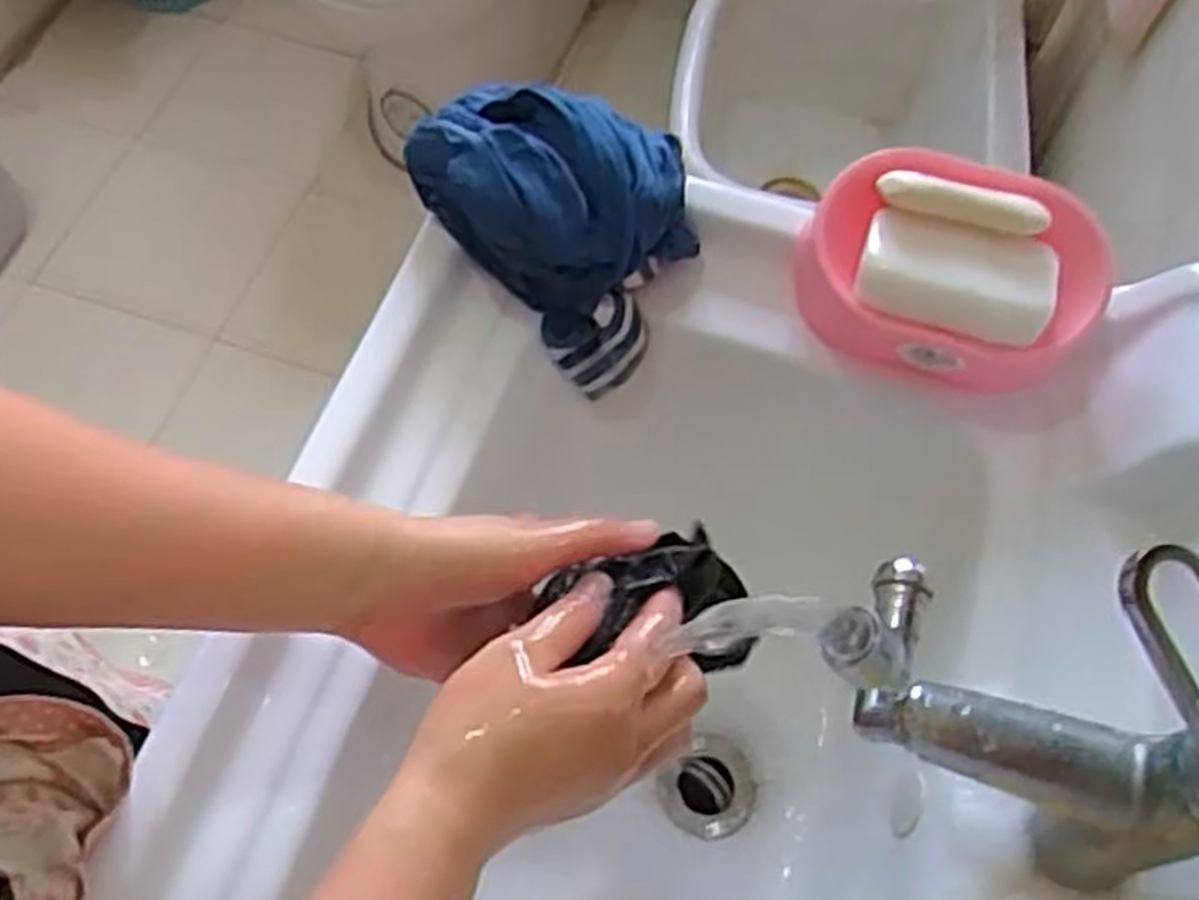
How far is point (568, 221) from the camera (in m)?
0.536
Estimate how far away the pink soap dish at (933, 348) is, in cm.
56.8
